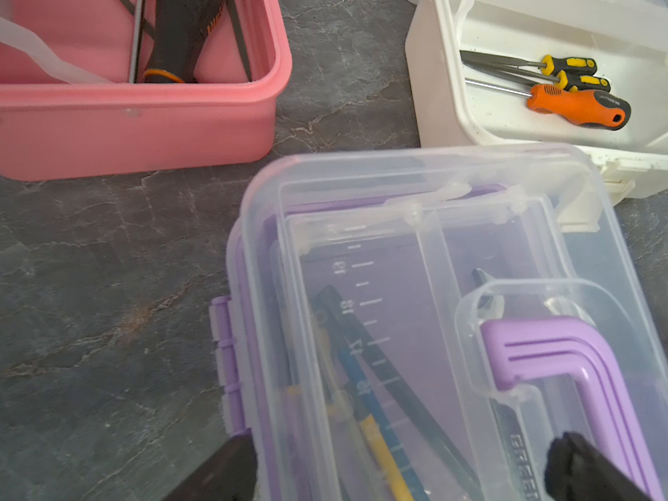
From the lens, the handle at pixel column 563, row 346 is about 10 cm away.
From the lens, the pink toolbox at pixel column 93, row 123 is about 17 cm away.
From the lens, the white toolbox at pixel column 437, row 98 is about 22 cm away.
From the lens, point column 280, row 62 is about 17 cm away.
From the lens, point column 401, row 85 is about 28 cm away.
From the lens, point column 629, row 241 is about 28 cm away.
